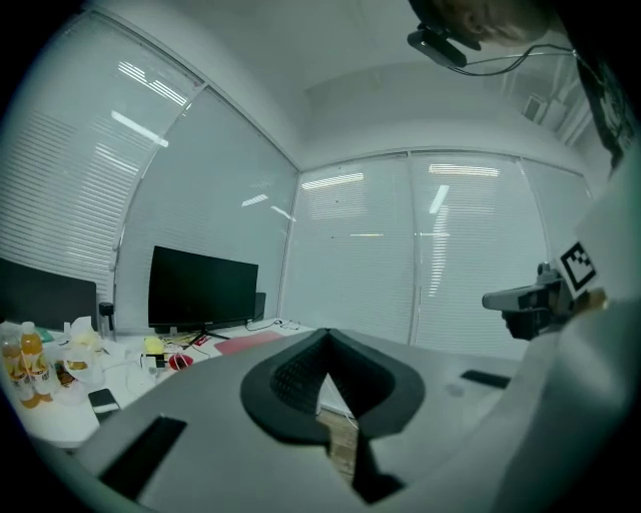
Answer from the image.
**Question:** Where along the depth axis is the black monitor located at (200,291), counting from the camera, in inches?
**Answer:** Its depth is about 25.6 inches.

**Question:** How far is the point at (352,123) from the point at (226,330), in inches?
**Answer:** It comes to 96.5 inches.

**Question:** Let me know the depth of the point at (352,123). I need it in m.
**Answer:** Estimated at 1.502 metres.

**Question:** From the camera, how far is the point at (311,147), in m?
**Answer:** The depth is 1.690 metres.

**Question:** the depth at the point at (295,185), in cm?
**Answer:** 162.3 centimetres, roughly.

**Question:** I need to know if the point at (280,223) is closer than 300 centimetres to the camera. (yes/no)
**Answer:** yes

